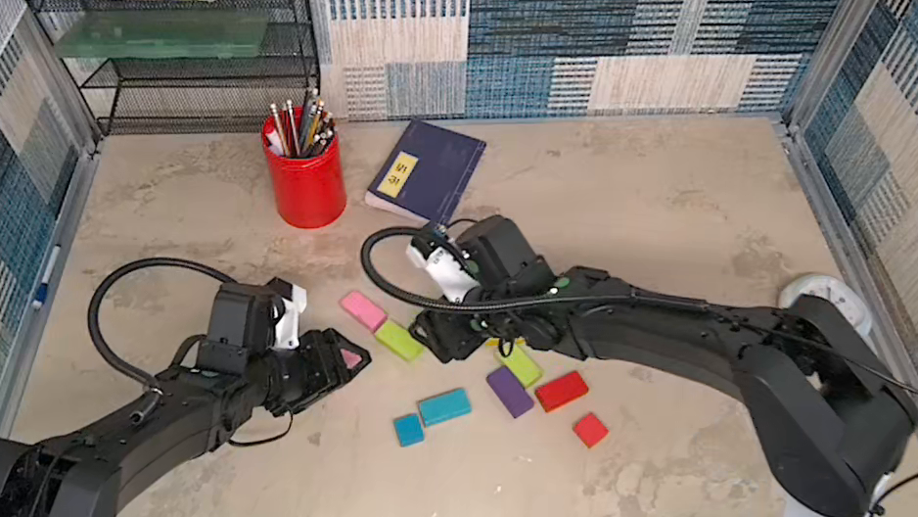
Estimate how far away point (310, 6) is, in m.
1.082
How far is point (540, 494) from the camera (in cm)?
85.9
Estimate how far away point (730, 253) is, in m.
1.073
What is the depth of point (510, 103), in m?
1.254
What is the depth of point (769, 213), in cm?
112.6
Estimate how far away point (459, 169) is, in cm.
115.9
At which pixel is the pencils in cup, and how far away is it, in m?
(306, 128), 1.047 m
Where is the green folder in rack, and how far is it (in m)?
(94, 35), 1.017 m
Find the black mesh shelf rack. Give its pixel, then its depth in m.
(154, 39), 0.953 m
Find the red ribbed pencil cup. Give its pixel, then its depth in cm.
(309, 190), 108.1 cm
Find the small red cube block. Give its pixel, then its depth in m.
(588, 428), 0.908 m
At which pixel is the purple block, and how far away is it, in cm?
(501, 381), 93.9 cm
